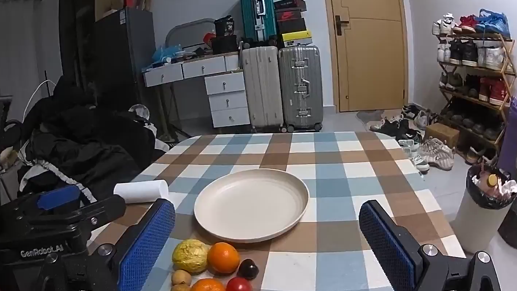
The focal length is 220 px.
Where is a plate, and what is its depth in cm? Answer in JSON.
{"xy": [249, 206], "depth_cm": 38.5}
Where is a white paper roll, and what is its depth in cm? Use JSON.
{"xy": [142, 191], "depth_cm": 40.3}
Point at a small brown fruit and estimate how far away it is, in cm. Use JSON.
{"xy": [180, 290], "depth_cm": 20.4}
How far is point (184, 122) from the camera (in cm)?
244.8
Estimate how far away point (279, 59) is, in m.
1.78
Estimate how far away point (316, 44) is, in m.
2.14
